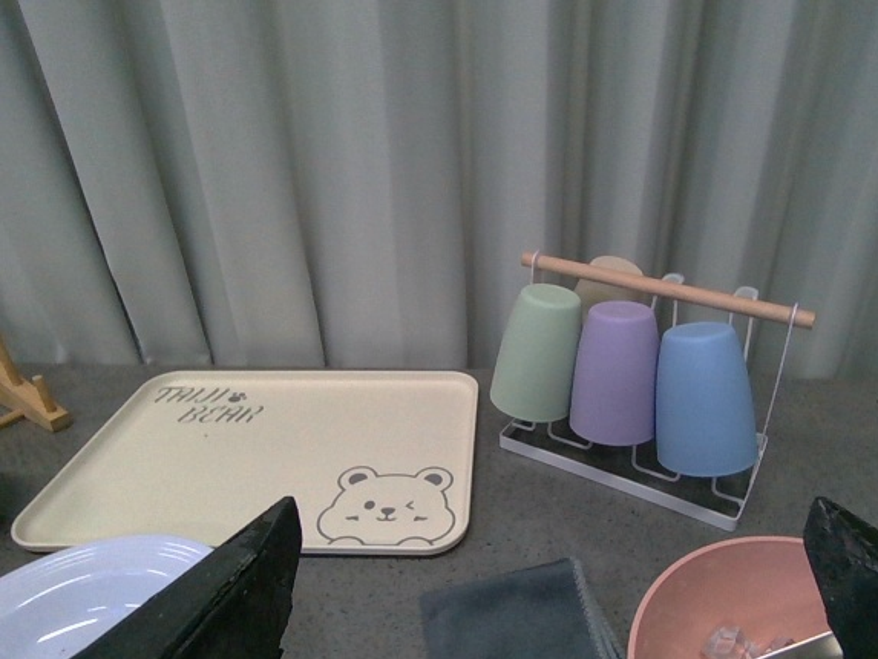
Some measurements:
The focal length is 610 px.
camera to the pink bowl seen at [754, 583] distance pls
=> 14.8 inches
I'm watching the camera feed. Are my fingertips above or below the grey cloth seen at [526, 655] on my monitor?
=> above
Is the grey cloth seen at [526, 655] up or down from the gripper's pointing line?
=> down
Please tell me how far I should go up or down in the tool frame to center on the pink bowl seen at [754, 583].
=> 9.0 inches down
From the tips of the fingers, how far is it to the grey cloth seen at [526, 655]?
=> 13.5 inches
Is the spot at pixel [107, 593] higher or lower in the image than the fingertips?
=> lower
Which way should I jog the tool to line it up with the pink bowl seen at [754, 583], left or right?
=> right
